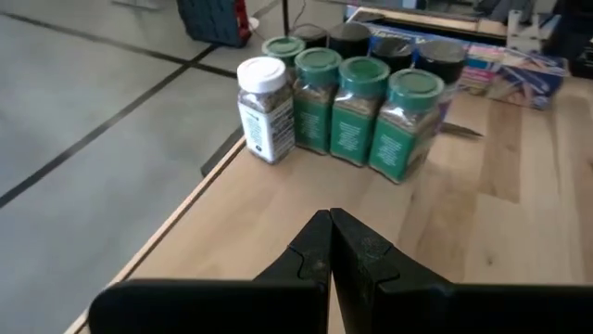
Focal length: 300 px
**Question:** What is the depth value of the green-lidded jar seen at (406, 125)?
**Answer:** From the lens, the green-lidded jar seen at (406, 125) is about 0.262 m away.

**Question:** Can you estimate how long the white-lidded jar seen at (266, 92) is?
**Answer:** Lengthwise, the white-lidded jar seen at (266, 92) comes in at around 0.108 m.

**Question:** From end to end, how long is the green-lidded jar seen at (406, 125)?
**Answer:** The span of the green-lidded jar seen at (406, 125) along its longest direction is 0.109 m.

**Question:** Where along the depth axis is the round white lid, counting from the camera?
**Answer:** The round white lid appears at a camera distance of 0.274 m.

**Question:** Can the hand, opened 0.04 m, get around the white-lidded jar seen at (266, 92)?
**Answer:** no

